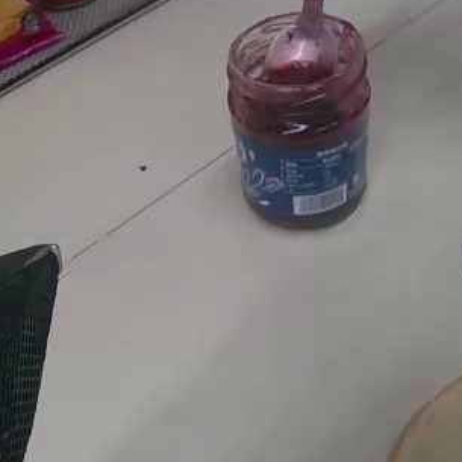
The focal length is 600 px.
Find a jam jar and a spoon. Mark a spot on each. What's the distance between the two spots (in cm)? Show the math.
Jam jar: at (302, 120), depth: about 23.0 cm
Spoon: at (302, 55), depth: about 23.3 cm
Gap in the image plane: about 2.6 cm
Depth gap = 23.3 - 23.0 = 0.3 cm
Total distance = sqrt(gap in the image plane^2 + depth gap^2) = sqrt(2.6^2 + 0.3^2) = 2.6 cm
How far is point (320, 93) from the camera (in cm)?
22.6
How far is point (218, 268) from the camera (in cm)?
26.8
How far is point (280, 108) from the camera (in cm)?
22.8
